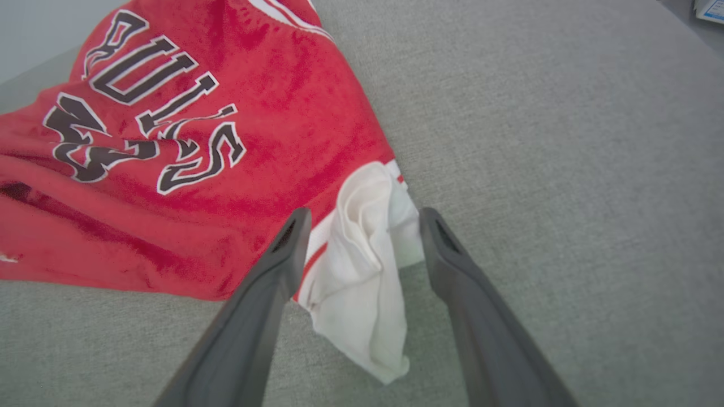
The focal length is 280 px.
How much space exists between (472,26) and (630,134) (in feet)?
0.40

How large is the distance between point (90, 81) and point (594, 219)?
11.83 inches

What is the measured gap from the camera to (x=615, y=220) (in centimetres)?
13.1

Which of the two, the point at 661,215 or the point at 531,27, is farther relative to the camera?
the point at 531,27

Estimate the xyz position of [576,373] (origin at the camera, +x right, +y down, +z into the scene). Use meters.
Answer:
(0.091, 0.074, 0.112)

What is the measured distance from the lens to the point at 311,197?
0.499 feet

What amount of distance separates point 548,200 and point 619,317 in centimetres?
5.9

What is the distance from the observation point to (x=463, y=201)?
0.476 ft

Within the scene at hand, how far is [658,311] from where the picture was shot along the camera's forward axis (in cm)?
11.5

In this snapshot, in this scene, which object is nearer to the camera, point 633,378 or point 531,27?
point 633,378

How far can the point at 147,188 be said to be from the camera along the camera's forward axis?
0.549 ft

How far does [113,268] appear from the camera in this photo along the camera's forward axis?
151 mm

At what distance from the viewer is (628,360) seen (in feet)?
0.36

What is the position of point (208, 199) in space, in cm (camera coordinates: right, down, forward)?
(-8.9, -0.1, 16.0)

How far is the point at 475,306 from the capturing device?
6.9 cm

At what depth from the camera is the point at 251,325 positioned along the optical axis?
2.56 inches

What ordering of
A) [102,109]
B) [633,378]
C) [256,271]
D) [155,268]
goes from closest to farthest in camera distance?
[256,271] < [633,378] < [155,268] < [102,109]

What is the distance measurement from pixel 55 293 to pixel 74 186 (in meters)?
0.07

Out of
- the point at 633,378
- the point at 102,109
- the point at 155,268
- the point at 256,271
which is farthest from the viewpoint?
the point at 102,109

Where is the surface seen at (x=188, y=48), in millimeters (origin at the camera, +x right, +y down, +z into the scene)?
(-115, -101, 180)

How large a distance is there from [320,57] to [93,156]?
16.7 cm

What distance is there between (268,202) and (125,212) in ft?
0.27

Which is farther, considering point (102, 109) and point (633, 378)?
point (102, 109)
